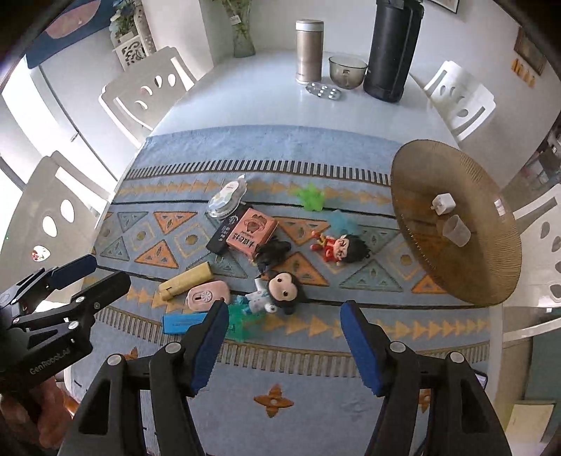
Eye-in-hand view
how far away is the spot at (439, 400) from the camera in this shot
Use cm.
About 5 centimeters from the camera.

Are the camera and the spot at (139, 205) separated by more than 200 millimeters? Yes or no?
yes

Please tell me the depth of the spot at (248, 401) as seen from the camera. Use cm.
20 centimeters or so.

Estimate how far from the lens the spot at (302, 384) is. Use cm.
The spot at (302, 384) sits about 21 centimeters away.

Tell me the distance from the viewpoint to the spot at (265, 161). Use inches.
Approximately 13 inches.

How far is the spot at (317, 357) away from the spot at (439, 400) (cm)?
Looks like 18 centimeters.

